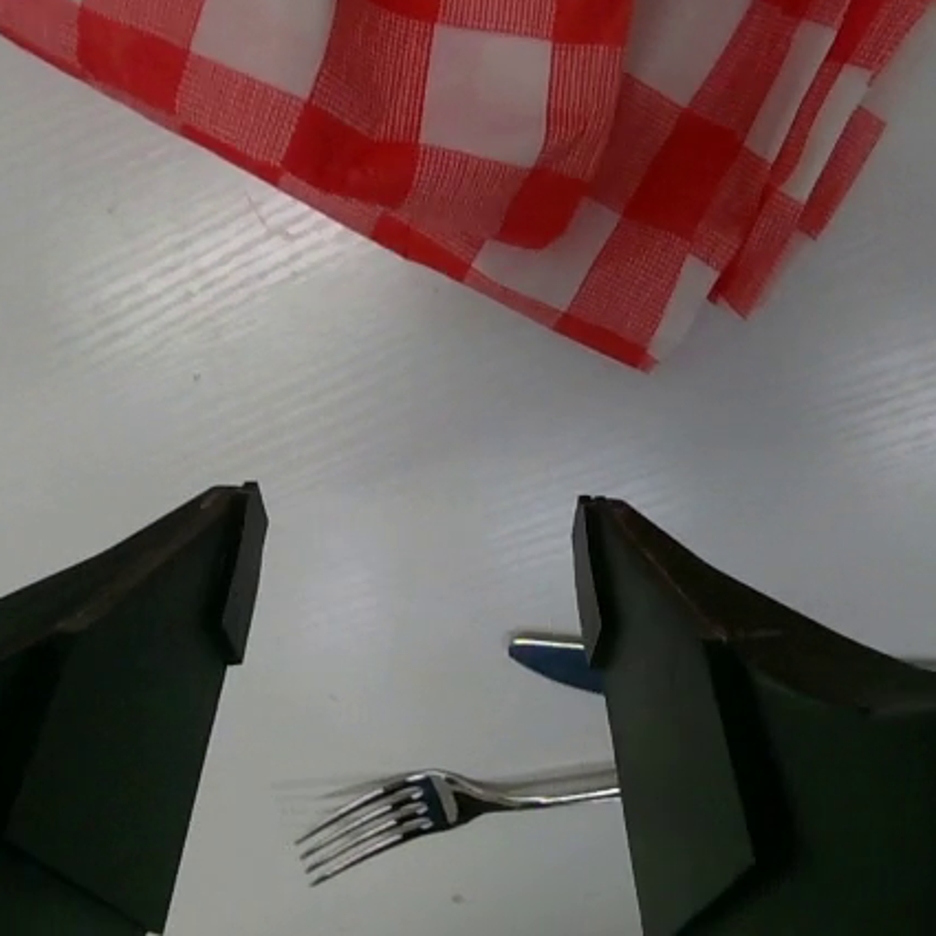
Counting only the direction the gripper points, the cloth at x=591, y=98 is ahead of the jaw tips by 3.9 inches.
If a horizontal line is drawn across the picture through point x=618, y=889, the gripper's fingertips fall above it.
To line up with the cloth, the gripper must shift right.
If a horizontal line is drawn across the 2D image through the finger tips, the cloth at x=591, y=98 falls above it.
